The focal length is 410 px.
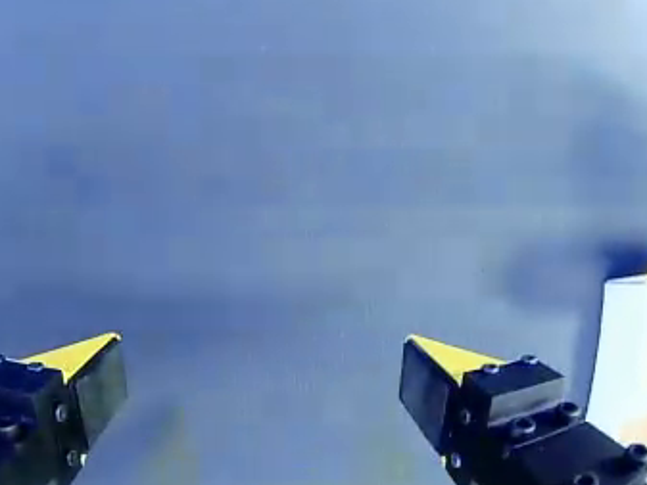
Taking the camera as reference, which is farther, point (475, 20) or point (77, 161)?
point (475, 20)

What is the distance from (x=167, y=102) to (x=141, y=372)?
0.123m

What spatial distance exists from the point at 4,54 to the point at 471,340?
0.285 m

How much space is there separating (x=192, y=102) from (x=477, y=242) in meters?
0.158

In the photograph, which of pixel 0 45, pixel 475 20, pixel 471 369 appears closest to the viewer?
pixel 471 369

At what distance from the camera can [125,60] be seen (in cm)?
15.8

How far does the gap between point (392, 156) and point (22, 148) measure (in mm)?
177

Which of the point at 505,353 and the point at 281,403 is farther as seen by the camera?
the point at 505,353

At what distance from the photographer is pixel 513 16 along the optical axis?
0.221 m

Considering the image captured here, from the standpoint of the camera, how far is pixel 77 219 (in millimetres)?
153

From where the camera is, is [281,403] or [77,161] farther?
[281,403]

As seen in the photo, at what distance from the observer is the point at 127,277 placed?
0.159 meters

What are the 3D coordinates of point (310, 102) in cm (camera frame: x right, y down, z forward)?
(-0.5, -6.5, 18.2)

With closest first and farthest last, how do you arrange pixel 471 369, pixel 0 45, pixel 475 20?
pixel 471 369 < pixel 0 45 < pixel 475 20

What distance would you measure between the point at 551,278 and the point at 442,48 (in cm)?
15.1

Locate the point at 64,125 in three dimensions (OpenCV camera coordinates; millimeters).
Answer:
(-116, -51, 150)

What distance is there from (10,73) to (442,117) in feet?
0.732

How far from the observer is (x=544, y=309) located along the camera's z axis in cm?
22.0

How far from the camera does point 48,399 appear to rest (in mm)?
65

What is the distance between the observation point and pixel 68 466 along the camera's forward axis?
0.068 m

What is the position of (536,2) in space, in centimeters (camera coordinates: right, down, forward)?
(16.5, -16.7, 23.0)

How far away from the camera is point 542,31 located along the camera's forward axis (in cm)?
22.9

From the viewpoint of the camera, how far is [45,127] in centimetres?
14.7
